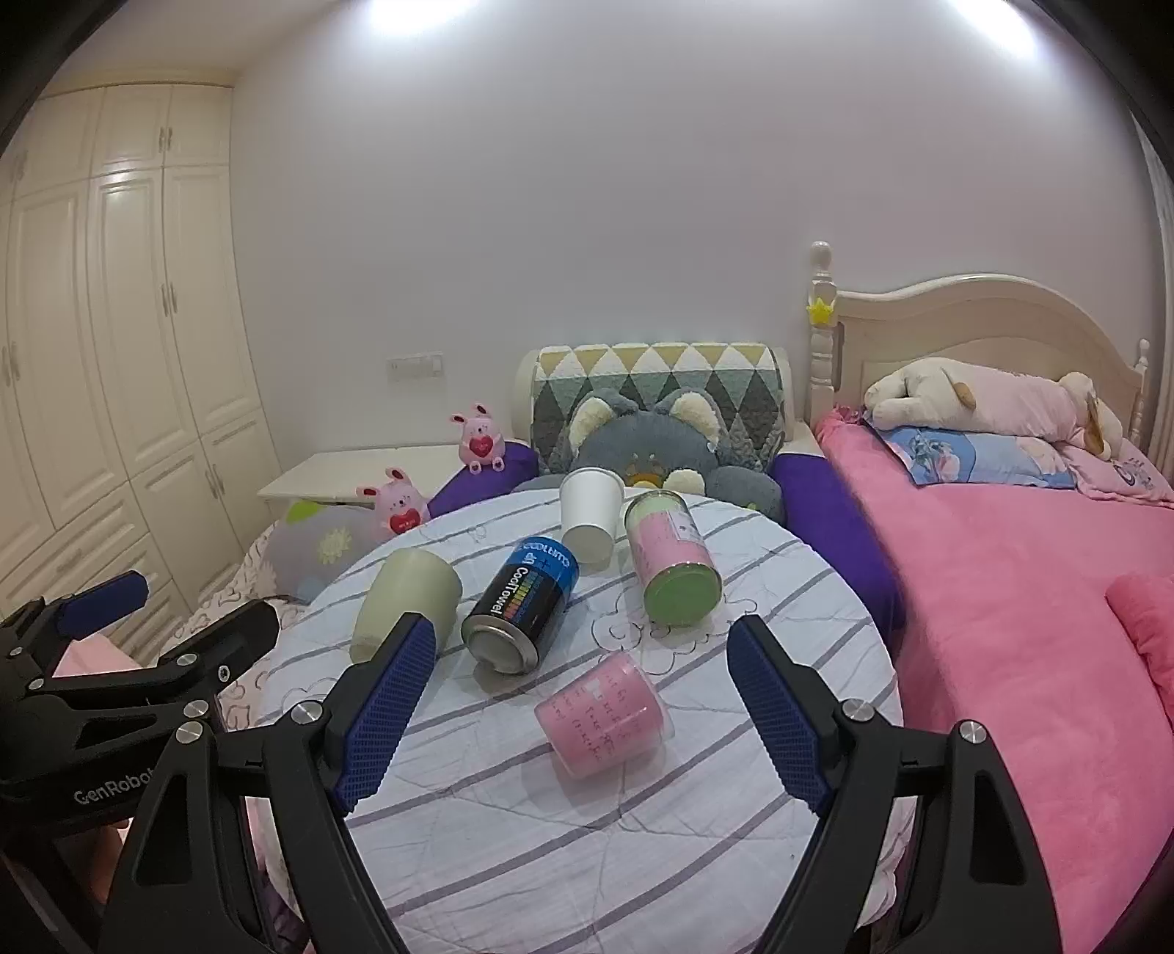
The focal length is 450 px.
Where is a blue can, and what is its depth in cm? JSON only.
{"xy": [511, 624], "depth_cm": 31.1}
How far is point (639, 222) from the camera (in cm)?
105.6
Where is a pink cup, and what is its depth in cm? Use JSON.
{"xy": [609, 717], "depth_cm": 23.5}
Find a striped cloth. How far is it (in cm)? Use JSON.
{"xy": [679, 849], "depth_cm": 19.3}
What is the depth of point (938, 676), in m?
0.43
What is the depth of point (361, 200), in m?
1.15
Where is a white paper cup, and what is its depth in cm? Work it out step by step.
Position in the image: (593, 492)
Edge pixels: (561, 511), (618, 520)
Size in pixels = √((618 - 561)² + (520 - 511)²) = 58 px
Real size ≈ 5.8 cm
Depth = focal length × real size / size in pixels = 450 × 5.8 / 58 = 45.0 cm
